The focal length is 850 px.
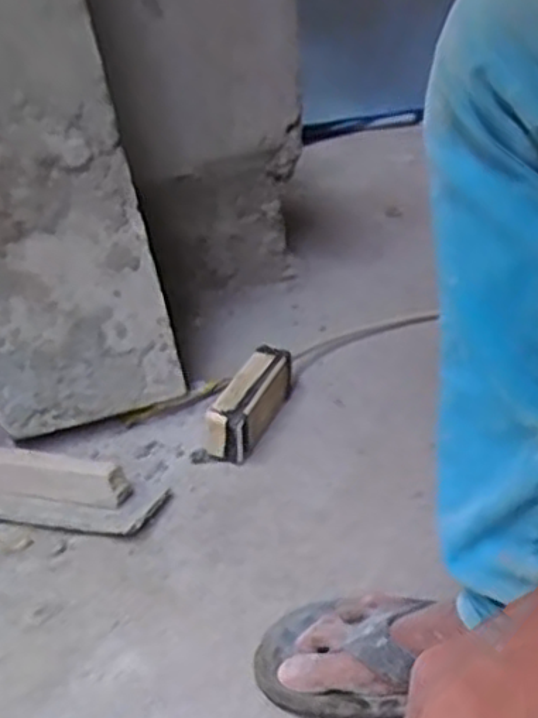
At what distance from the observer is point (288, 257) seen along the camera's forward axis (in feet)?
4.108

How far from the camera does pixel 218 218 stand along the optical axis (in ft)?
3.882

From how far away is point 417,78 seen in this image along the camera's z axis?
1.992 meters

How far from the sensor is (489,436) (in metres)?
0.532

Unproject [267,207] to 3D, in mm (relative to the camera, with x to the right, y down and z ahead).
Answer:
(1, -203, 1217)

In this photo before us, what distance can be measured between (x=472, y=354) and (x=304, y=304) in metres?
0.662

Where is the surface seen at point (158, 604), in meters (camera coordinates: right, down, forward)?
(-0.092, 0.207, 0.701)

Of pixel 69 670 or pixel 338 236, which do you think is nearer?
pixel 69 670

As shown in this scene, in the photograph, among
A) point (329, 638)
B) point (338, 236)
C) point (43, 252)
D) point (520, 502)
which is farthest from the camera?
point (338, 236)

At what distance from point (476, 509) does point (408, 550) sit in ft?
0.706

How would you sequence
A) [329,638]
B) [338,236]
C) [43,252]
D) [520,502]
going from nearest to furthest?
1. [520,502]
2. [329,638]
3. [43,252]
4. [338,236]

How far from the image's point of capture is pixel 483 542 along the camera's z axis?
1.765ft

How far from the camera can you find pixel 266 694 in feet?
1.970

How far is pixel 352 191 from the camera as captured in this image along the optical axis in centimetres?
166.6

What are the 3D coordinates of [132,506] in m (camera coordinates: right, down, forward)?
(-0.126, 0.139, 0.789)

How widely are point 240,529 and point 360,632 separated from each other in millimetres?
219

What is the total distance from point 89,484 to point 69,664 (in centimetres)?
18.4

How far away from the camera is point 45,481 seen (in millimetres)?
811

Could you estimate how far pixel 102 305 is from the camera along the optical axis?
0.908 m

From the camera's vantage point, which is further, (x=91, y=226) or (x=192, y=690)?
(x=91, y=226)

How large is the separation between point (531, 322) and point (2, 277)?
22.09 inches

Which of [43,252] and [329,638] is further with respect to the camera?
[43,252]

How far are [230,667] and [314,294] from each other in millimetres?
674
